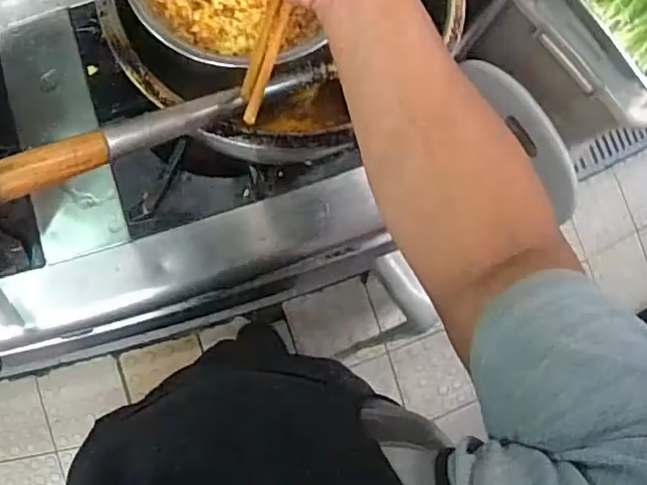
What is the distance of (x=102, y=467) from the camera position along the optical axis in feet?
1.419

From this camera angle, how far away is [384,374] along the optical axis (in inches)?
55.76

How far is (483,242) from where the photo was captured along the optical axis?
367 mm

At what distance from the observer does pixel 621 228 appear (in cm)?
158.7

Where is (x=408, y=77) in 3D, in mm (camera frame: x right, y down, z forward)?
(55, -101, 379)

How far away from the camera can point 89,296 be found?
2.137 ft

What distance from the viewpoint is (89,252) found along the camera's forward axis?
25.34 inches

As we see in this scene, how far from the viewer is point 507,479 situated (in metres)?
0.238

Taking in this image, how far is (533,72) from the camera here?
41.79 inches

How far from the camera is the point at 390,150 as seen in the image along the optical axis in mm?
396
